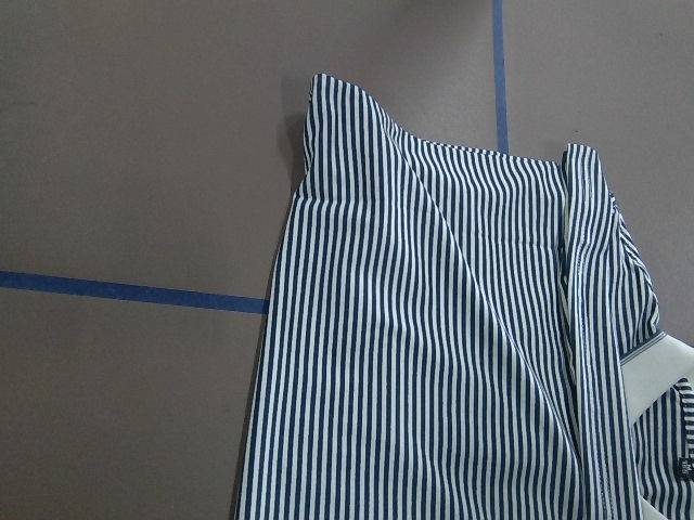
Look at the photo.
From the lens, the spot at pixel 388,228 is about 35.4 centimeters away.
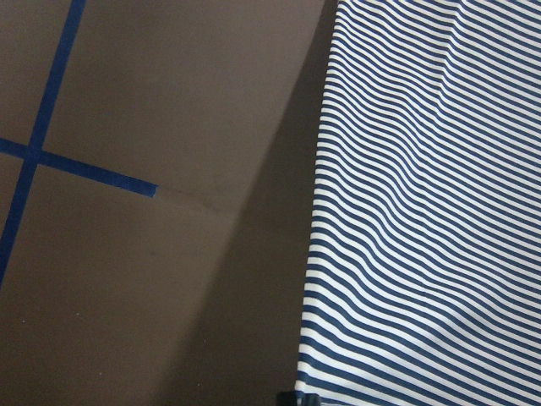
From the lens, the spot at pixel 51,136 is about 27.8 centimeters away.
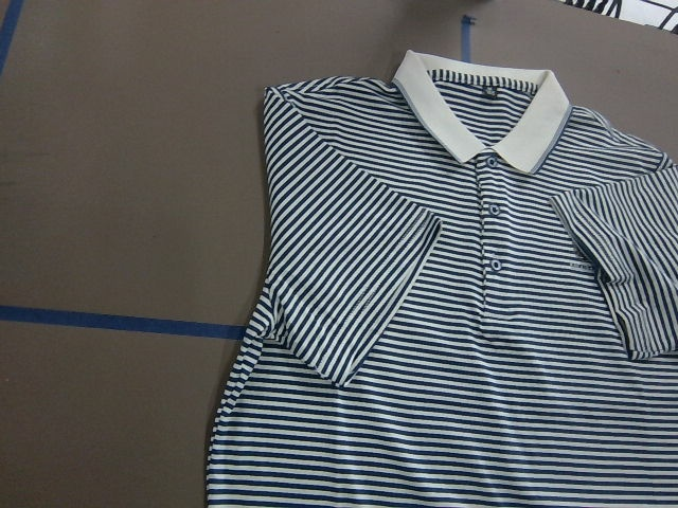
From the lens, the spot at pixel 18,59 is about 38.2 centimeters away.
